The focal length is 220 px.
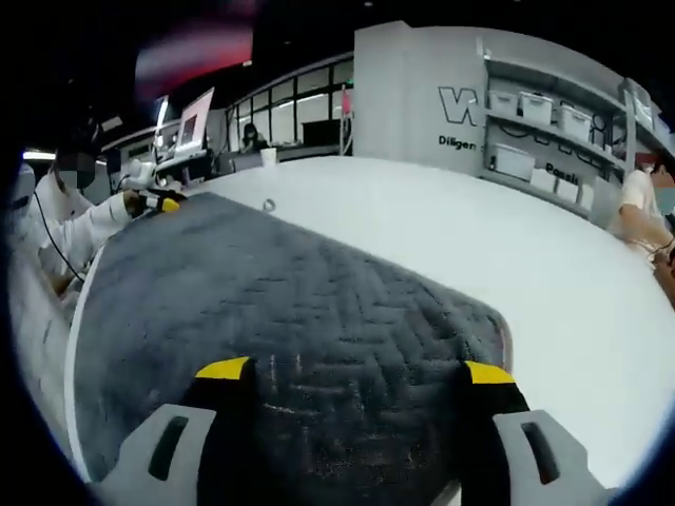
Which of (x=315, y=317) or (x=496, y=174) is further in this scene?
(x=496, y=174)

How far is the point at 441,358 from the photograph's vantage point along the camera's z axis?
0.117m

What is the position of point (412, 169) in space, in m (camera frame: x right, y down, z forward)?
(0.246, -0.355, 0.782)

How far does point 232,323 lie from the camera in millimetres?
141

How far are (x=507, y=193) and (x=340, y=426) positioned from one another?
2.567 feet

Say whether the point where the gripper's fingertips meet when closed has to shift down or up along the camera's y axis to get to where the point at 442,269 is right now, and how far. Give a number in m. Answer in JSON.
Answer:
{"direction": "up", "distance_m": 0.048}

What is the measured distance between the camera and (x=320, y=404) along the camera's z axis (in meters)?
0.096

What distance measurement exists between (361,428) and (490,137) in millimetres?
2693

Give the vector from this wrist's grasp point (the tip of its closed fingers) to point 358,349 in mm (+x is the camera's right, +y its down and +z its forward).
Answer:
(-6, -2, -1)

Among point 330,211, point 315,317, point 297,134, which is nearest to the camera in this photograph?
point 315,317

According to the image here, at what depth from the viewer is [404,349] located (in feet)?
0.410

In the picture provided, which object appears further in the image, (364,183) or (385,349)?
(364,183)

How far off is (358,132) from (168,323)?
3.092 meters

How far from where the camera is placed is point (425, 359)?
4.62 inches

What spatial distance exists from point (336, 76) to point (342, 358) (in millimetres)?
4328

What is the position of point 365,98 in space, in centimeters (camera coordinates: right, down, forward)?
(21.7, -213.3, 234.8)

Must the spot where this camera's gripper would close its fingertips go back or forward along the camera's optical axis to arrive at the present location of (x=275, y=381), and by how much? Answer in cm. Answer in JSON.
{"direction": "back", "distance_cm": 2.2}

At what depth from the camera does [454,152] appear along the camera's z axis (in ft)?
7.053

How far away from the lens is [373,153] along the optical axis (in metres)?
2.692

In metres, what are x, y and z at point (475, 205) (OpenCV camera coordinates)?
(0.267, -0.120, 0.408)

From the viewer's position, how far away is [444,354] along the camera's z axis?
0.391 feet

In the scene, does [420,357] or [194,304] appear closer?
[420,357]

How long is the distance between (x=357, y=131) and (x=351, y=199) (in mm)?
2783

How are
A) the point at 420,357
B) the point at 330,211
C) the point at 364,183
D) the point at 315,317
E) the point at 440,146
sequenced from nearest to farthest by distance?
the point at 420,357
the point at 315,317
the point at 330,211
the point at 364,183
the point at 440,146

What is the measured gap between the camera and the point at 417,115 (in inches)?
85.55

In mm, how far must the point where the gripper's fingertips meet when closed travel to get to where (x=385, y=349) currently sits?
11

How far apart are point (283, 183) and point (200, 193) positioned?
0.257m
